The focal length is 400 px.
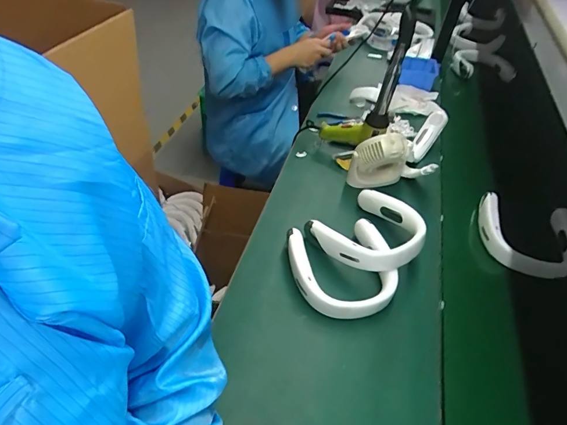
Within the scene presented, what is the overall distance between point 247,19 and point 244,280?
2.151 ft

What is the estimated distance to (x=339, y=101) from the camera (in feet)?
3.955

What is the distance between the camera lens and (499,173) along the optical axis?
1289mm

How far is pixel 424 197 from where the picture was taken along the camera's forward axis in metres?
0.955

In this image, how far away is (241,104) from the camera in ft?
3.789

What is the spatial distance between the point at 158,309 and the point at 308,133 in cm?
80.6

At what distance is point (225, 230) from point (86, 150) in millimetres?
1046

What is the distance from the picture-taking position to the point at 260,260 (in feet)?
2.751

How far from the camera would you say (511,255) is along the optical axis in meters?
0.843

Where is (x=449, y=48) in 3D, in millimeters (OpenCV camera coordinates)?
(505, -498, 1238)

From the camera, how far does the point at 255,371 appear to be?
2.117 ft

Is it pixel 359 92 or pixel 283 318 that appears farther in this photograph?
pixel 359 92

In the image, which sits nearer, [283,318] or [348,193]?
[283,318]

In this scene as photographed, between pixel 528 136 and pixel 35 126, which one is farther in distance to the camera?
pixel 528 136

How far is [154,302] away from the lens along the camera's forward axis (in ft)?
0.976

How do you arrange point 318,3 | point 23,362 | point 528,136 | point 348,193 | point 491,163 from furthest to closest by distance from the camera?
point 318,3 → point 491,163 → point 528,136 → point 348,193 → point 23,362

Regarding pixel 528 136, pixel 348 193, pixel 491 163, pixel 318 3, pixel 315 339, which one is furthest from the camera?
pixel 318 3

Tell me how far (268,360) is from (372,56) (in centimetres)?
98.4

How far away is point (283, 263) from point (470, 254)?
441mm

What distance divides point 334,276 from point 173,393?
50.8 cm

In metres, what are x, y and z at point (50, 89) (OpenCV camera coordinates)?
(-0.117, -0.062, 0.197)

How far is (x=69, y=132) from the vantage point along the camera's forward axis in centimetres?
20.0

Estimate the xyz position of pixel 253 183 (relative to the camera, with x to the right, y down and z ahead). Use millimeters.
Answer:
(-121, -113, 1577)
